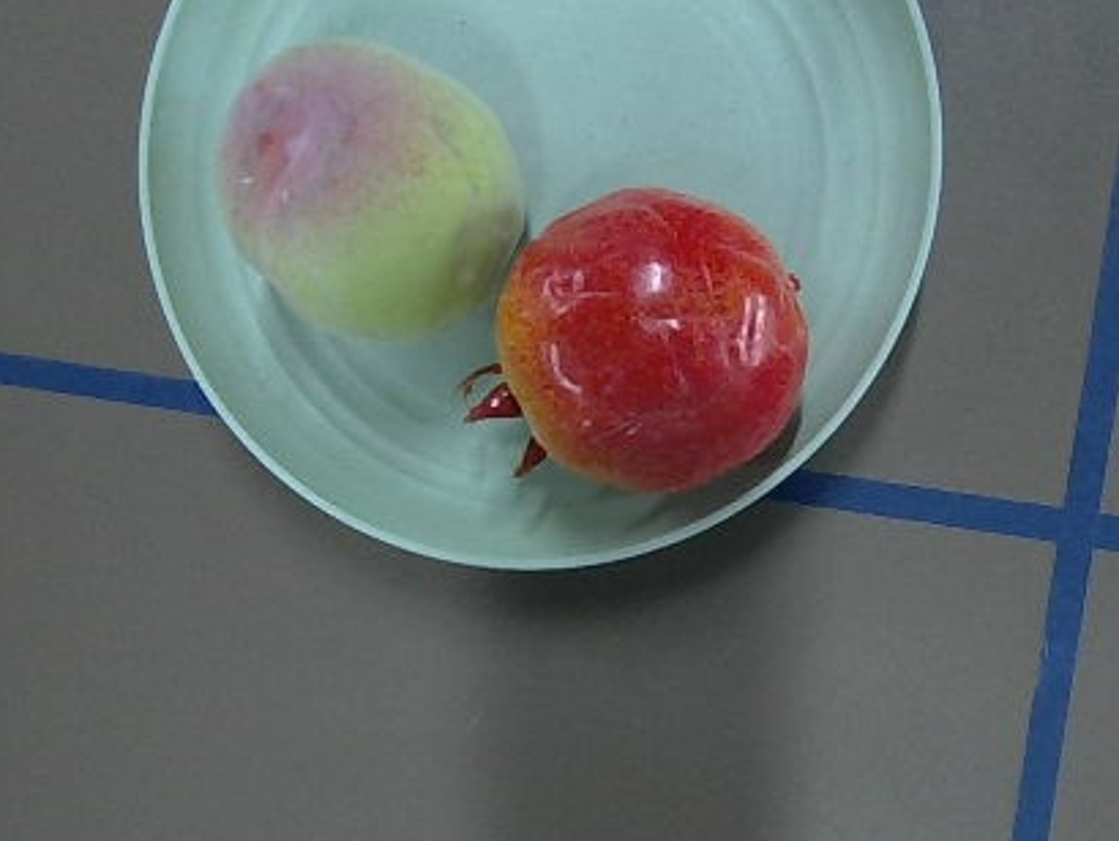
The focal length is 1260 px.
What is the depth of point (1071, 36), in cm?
35.7
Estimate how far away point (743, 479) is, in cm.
34.6
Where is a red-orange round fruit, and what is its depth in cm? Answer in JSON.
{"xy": [650, 320], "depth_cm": 29.7}
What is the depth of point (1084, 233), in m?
0.358
